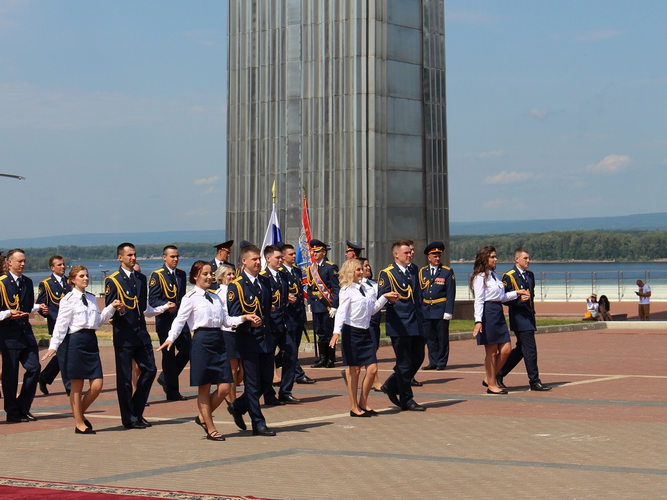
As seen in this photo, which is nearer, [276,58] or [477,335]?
[477,335]

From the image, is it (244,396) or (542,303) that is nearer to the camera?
(244,396)

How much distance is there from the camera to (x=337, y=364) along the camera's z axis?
17.3 m

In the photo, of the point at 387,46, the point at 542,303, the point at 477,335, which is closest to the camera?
the point at 477,335

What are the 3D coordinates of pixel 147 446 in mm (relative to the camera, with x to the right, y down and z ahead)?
(-1678, 1774, 9699)

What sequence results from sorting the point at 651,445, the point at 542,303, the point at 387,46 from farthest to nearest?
the point at 542,303, the point at 387,46, the point at 651,445

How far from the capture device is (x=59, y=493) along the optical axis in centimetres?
751

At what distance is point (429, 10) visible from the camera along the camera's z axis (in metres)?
27.5

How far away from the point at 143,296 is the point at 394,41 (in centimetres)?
1616

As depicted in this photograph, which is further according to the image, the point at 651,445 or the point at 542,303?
the point at 542,303

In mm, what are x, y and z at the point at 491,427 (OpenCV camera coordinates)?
(1536, 1733, 10503)

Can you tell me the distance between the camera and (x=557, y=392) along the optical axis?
13.2 meters

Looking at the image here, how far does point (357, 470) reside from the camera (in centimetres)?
830

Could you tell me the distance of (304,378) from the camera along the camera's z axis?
1493cm

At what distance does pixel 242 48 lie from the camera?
27.9 metres

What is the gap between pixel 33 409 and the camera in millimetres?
12713

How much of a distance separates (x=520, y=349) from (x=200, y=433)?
16.2 ft

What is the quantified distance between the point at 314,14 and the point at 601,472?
20292mm

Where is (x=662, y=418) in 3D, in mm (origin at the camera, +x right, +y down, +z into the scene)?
(3310, 1694, 10871)

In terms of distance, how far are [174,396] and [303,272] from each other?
6.84 meters

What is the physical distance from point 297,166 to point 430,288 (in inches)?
444

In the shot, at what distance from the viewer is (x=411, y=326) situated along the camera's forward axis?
11725mm

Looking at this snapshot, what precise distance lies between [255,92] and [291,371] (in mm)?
16012
